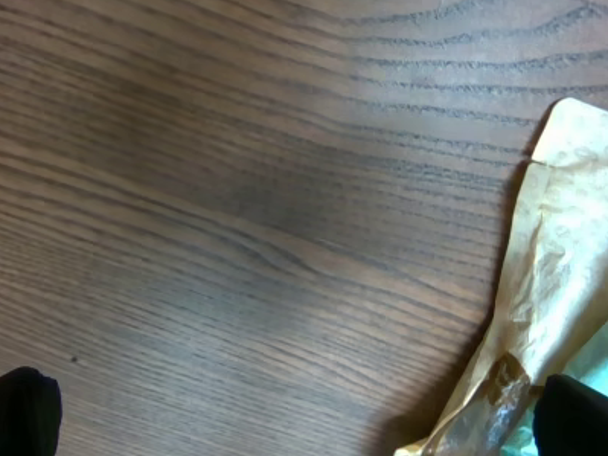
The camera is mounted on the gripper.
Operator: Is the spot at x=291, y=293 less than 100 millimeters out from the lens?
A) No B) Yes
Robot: A
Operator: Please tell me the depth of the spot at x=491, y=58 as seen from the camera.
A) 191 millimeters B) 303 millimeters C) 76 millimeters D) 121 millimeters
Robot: A
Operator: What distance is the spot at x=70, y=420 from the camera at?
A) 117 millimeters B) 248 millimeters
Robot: B
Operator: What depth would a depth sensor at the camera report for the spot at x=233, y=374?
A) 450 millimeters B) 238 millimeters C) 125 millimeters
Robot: B
